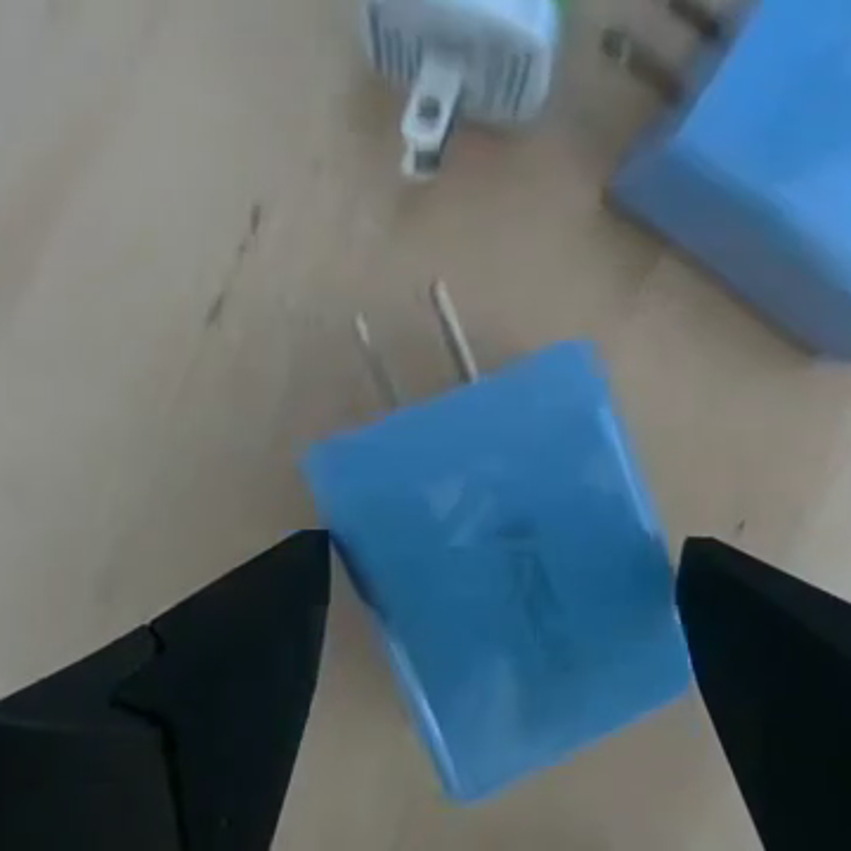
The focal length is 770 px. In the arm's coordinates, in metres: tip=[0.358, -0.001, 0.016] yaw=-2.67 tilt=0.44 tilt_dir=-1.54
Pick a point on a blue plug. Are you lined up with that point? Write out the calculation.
Blue plug: at (499, 561)
Spot straight below the gripper: (501, 567)
Offset right in the picture ≈ -0.001 m
Offset up in the picture ≈ 0.002 m
Picture right, in the arm's axes = (cos(yaw), sin(yaw)) = (cos(-2.67), sin(-2.67)) = (-0.891, -0.454)
Picture up, in the arm's axes = (-sin(yaw), cos(yaw)) = (0.454, -0.891)
Move = offset right × picture right + offset up × picture up = -0.001 × (-0.891, -0.454) + 0.002 × (0.454, -0.891) = (0.002, -0.001) m
Target = tip + move = (0.358, -0.001) + (0.002, -0.001) = (0.360, -0.002) m
Length of the move = √(0.002² + (-0.001)²) = 0.002 m
Lined up (within 0.02 m)? 0.002 < 0.02, so yes
